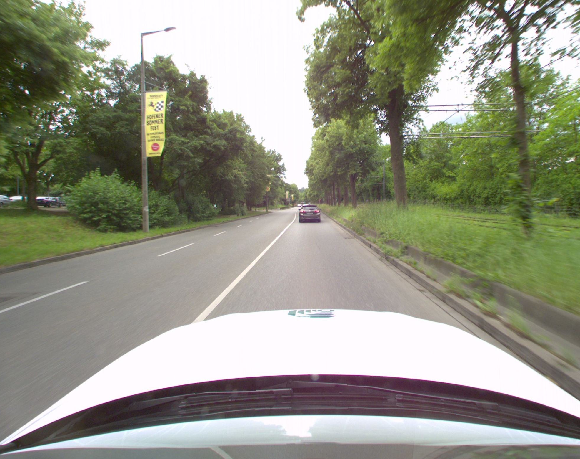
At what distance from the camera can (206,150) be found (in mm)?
21809

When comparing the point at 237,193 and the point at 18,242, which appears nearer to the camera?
the point at 18,242

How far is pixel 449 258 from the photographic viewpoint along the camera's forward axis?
17.4ft

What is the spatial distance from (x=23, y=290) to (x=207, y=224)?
58.5 ft

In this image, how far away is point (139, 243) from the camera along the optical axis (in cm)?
1371

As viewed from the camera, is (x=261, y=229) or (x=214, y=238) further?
(x=261, y=229)

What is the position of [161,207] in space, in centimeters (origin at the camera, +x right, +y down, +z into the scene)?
(-832, -150, 1909)

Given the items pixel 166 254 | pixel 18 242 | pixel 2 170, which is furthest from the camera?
pixel 18 242

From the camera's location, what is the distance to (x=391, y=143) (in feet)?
45.8

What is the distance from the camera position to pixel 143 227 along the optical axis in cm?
1777

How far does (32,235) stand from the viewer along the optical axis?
41.2 ft

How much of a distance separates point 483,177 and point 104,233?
3640cm

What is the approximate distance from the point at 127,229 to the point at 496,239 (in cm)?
1774

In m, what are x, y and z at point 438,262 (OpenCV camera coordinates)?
(2.92, 0.64, 5.50)

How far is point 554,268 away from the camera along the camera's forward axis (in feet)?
11.0

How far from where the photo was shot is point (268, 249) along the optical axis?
390 inches

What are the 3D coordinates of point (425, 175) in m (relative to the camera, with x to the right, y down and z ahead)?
(22.03, -8.68, 44.38)

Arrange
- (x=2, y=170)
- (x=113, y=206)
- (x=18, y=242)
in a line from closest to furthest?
(x=2, y=170)
(x=18, y=242)
(x=113, y=206)

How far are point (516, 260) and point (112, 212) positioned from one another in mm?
17533

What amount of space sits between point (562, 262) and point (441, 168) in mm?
46014

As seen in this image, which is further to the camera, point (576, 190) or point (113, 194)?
point (576, 190)

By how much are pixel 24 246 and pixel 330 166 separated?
23.4m

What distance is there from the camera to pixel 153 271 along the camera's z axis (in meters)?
7.02
